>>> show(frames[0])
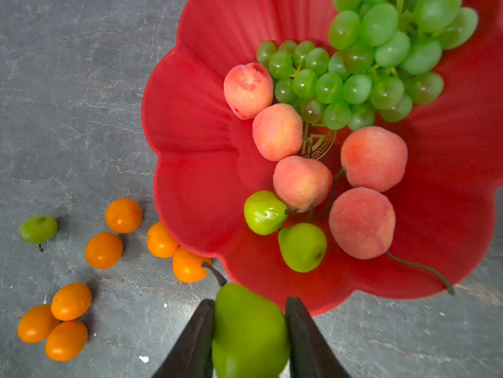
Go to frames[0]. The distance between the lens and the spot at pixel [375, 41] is five inches.
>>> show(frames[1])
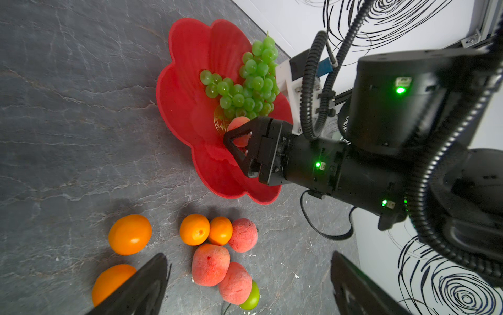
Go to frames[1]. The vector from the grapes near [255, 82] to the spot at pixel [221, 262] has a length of nine inches.
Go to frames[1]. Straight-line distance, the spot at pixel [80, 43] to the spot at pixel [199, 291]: eleven inches.
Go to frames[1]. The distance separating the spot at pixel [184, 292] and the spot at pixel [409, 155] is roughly ten inches.
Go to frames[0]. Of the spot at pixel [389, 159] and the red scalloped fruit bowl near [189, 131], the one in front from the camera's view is the spot at pixel [389, 159].
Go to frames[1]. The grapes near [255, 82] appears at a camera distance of ten inches.
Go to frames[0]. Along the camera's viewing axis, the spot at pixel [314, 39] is seven inches out.
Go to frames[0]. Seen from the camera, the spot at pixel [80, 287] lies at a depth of nine inches.
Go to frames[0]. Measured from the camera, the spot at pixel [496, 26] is five inches away.
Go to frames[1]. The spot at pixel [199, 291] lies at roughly eight inches from the camera.
